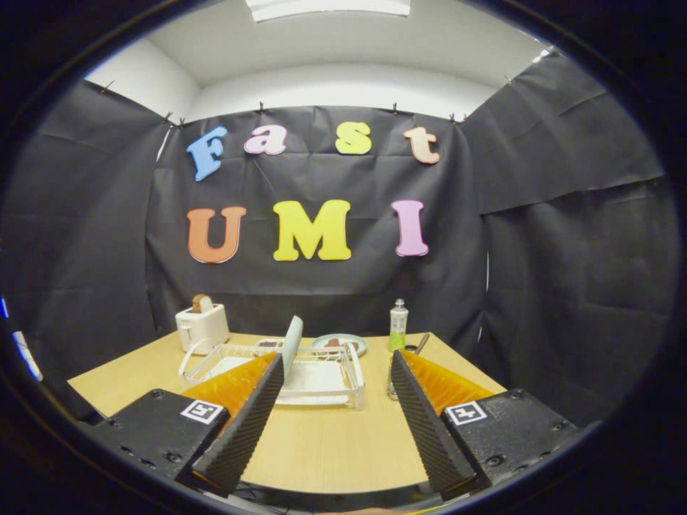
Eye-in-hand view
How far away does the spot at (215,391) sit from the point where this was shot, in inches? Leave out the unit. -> 3.1
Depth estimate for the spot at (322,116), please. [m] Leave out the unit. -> 1.052
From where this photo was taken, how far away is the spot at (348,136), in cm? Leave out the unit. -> 106.0
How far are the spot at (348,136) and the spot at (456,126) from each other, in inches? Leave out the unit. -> 28.3
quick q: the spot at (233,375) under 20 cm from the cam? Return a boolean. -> true
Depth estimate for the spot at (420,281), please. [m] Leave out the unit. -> 1.049
